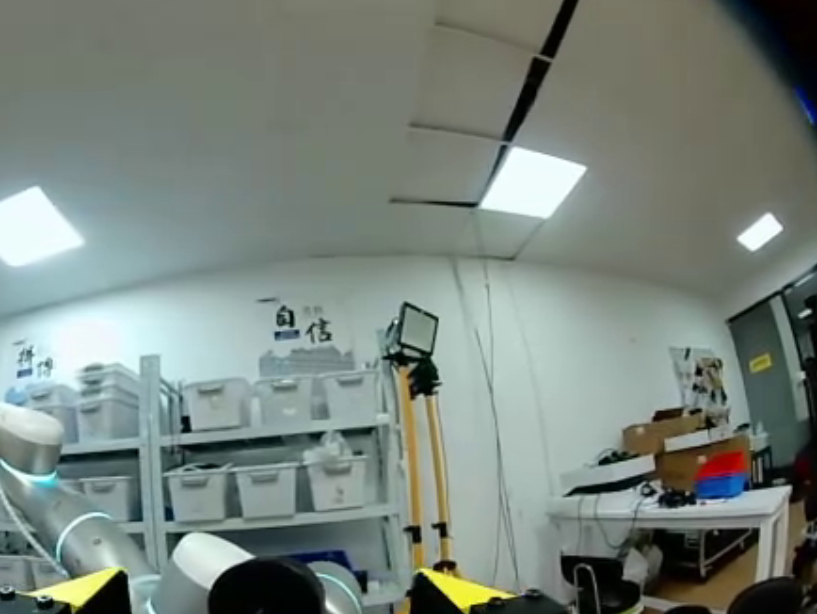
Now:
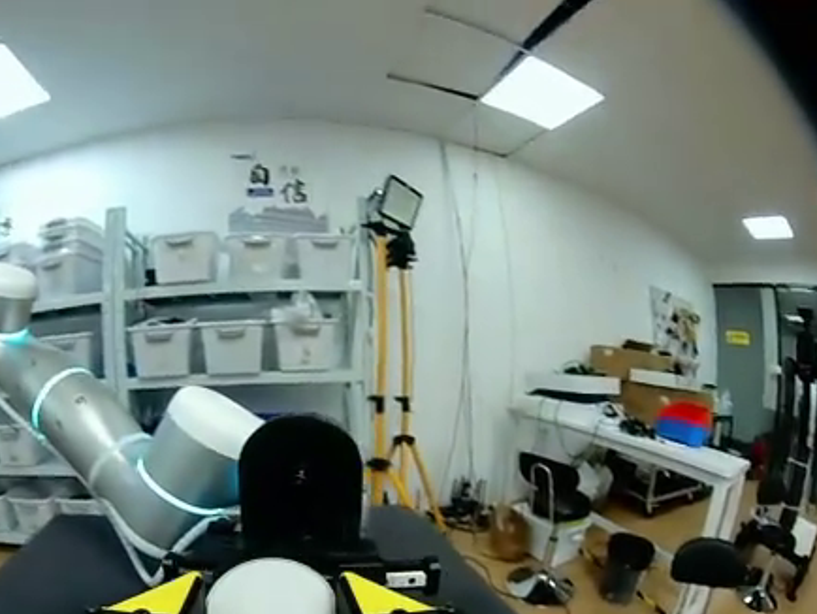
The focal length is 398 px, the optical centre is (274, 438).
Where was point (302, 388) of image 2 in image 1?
[337, 527]
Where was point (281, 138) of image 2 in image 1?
[303, 279]
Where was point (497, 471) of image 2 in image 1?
[545, 580]
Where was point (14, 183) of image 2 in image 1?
[54, 324]
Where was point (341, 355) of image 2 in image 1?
[375, 490]
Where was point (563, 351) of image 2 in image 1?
[596, 442]
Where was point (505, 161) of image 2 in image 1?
[513, 263]
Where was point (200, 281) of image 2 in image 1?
[233, 427]
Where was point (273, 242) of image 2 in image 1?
[301, 384]
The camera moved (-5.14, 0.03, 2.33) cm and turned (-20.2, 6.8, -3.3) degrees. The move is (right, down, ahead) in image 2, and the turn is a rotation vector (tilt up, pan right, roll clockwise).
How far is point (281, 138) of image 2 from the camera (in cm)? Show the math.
Match in image 1: (303, 279)
Lens distortion: too large to triangulate
Estimated depth ≈ 195.3 cm
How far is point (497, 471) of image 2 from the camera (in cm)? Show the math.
Match in image 1: (545, 580)
Lens distortion: too large to triangulate
Estimated depth ≈ 245.4 cm
